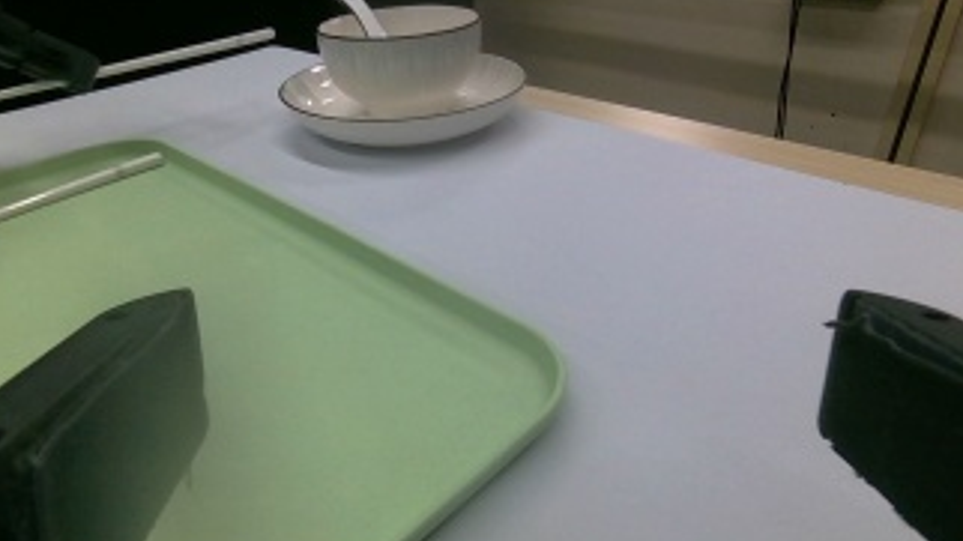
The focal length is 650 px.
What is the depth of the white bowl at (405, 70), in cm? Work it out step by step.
Physical span ≈ 10.0 cm
Opposite edges: (324, 59), (474, 59)
Span in the image = 474 - 324 = 150 px
Depth = focal length · physical span / span in the image = 650 · 10.0 / 150 = 43.3 cm
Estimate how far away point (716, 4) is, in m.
1.444
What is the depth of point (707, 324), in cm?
26.8
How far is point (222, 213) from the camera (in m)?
0.357
